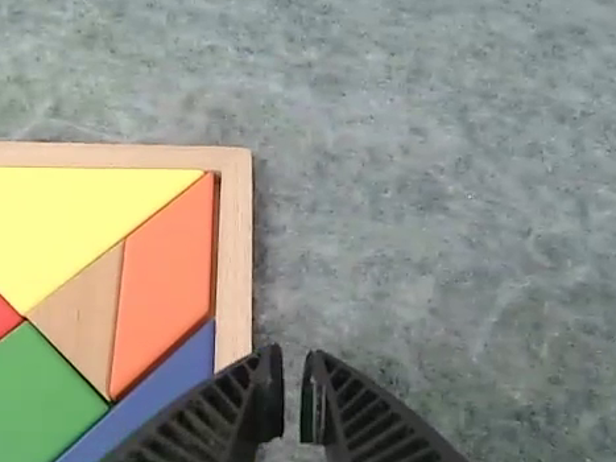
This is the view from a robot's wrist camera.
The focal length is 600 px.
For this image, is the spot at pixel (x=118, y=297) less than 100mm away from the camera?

no

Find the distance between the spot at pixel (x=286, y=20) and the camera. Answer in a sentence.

Its depth is about 242mm.

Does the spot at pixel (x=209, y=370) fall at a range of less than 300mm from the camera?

yes

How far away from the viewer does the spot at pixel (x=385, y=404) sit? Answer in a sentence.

It's about 108mm away.

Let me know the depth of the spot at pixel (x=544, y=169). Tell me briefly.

216mm or so.

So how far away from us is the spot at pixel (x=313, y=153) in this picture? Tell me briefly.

Maybe 212mm.

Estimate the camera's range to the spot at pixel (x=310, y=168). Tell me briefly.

About 209mm from the camera.

